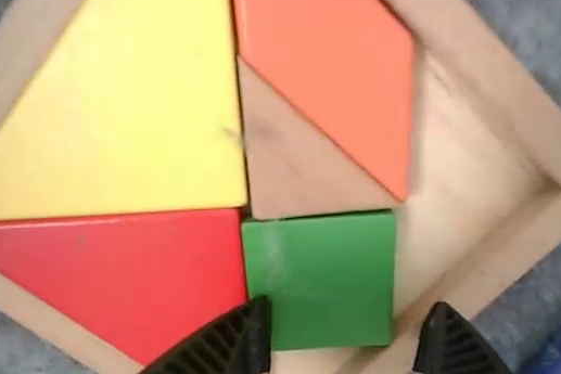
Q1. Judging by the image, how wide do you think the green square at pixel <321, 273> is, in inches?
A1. About 1.4in.

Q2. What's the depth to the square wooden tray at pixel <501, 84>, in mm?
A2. About 111mm.

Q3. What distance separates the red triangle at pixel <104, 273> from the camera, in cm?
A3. About 12.4cm.

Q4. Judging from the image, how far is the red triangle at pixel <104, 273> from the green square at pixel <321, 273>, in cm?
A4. About 5.4cm.

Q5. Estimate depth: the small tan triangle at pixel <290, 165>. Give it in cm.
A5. About 11.4cm.

